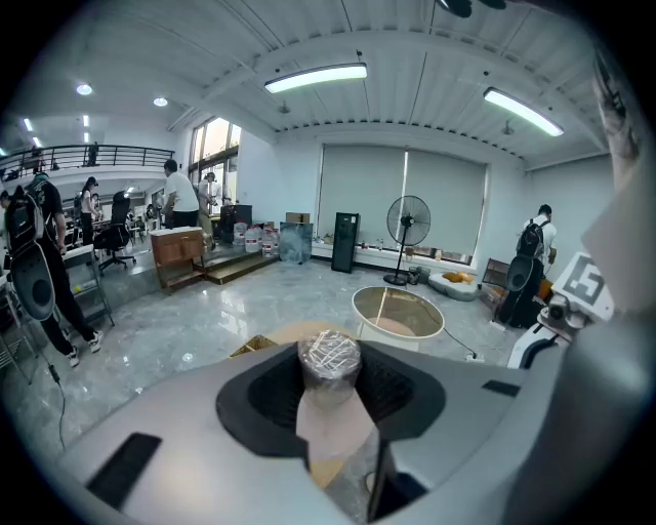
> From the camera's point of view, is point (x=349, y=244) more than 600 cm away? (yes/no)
No
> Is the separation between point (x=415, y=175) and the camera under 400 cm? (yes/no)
Yes
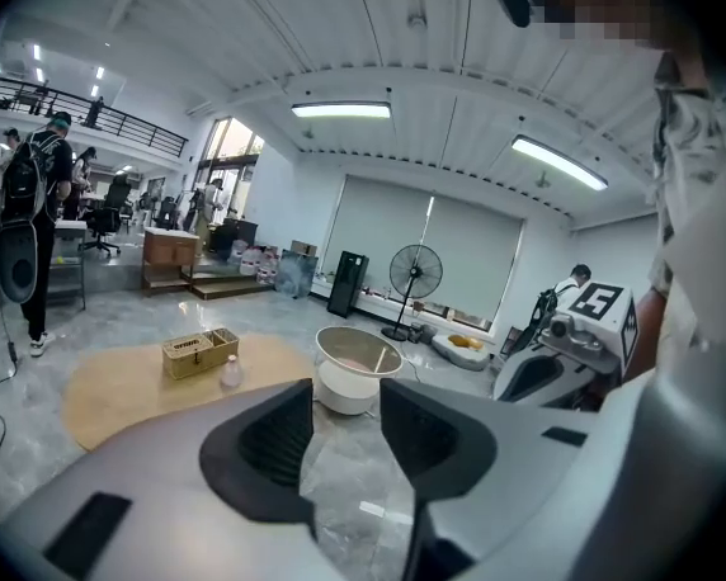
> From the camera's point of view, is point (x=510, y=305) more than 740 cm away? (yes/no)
No
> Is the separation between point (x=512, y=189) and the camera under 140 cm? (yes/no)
No
